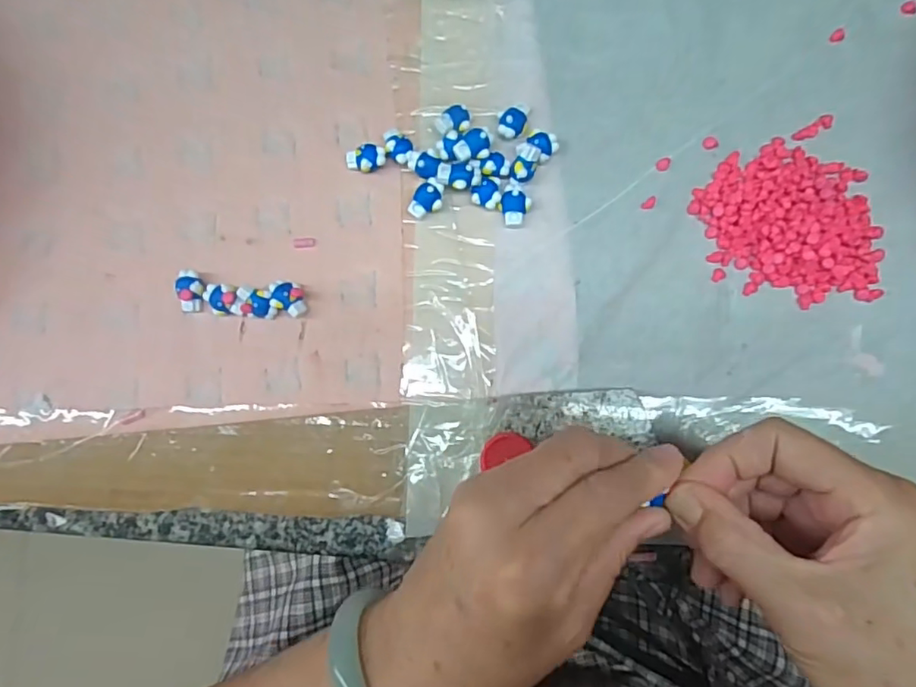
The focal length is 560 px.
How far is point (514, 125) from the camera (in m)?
0.295
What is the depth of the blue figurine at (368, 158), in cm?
30.2
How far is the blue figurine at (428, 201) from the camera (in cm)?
29.7
